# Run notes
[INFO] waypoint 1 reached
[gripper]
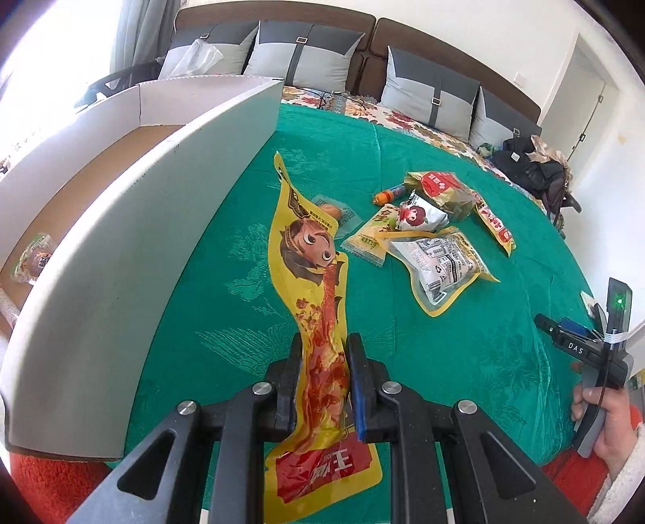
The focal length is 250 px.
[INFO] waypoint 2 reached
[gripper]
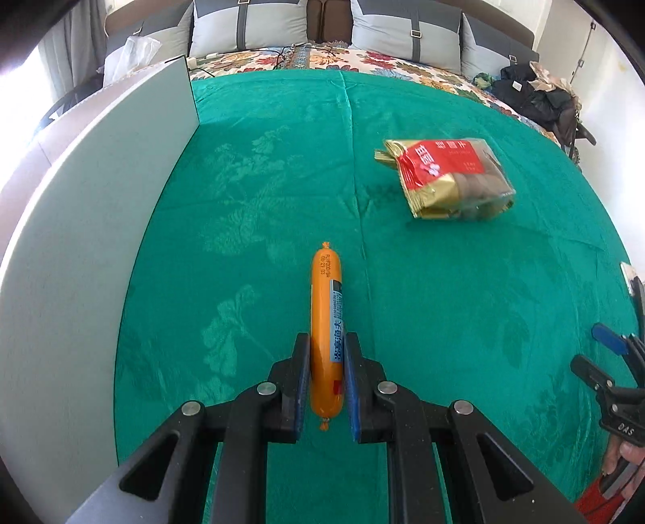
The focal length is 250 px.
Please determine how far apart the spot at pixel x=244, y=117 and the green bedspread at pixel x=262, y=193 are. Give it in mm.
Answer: That's roughly 148 mm.
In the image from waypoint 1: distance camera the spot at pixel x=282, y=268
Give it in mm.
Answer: The camera is 101 mm from the spot at pixel x=282, y=268.
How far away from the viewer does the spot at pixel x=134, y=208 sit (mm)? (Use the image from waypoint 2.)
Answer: The depth is 143 mm.
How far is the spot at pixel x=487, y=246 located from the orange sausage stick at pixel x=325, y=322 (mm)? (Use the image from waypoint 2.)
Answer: 160 mm
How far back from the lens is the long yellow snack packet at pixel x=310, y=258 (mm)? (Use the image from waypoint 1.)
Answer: Close to 107 mm.
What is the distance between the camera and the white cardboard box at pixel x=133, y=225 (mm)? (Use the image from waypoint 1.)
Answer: Close to 96 mm.
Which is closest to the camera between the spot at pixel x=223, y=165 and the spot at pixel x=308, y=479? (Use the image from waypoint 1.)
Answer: The nearer one is the spot at pixel x=308, y=479.
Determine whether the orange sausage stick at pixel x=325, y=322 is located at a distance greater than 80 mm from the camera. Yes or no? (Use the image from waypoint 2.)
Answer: yes
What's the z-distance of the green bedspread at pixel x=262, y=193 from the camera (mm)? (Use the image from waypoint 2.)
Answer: I'd say 184 mm.
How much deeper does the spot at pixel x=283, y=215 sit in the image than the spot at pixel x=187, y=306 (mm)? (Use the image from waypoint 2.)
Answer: Looks like 37 mm.
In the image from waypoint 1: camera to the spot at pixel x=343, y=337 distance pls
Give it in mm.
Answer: Its depth is about 104 mm.
